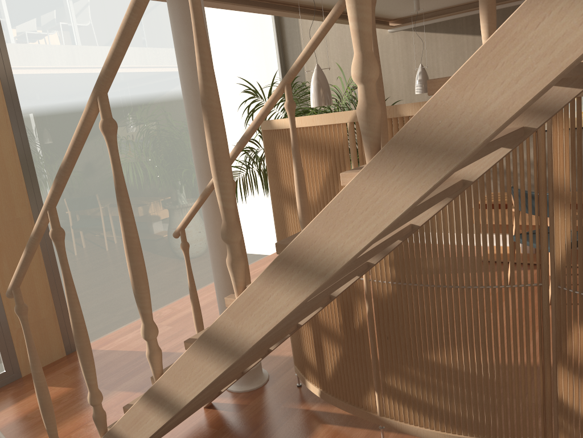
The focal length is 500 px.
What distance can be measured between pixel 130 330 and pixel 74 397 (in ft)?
3.42

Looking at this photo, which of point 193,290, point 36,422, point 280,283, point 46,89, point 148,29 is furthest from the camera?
point 148,29

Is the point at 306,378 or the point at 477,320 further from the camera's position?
the point at 306,378

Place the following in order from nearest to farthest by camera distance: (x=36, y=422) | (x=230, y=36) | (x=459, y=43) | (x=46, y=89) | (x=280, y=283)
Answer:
1. (x=280, y=283)
2. (x=36, y=422)
3. (x=46, y=89)
4. (x=459, y=43)
5. (x=230, y=36)

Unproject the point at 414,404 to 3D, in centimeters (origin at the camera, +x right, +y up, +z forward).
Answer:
(58, -87, 238)

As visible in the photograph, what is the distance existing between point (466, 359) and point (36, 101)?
3510mm

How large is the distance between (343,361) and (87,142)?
2876 mm

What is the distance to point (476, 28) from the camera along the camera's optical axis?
5.01 meters

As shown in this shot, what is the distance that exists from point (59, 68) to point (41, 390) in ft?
9.07

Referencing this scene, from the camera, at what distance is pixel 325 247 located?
3.59 feet

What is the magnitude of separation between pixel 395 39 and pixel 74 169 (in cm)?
357

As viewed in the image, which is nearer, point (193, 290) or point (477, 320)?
point (477, 320)

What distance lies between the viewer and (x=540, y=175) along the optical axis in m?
1.95

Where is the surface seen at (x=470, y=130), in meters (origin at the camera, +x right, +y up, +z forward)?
(0.31, 0.15, 0.86)

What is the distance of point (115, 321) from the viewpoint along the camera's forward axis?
4449mm

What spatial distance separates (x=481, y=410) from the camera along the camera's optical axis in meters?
2.23

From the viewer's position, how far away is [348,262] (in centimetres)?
107

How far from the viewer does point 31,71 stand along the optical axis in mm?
3819

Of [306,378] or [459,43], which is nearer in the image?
[306,378]

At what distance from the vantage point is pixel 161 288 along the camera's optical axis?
486 centimetres

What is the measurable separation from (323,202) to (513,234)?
2448 mm

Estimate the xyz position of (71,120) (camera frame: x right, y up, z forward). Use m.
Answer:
(-1.78, 0.79, 4.09)

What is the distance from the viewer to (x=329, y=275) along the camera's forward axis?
111 cm
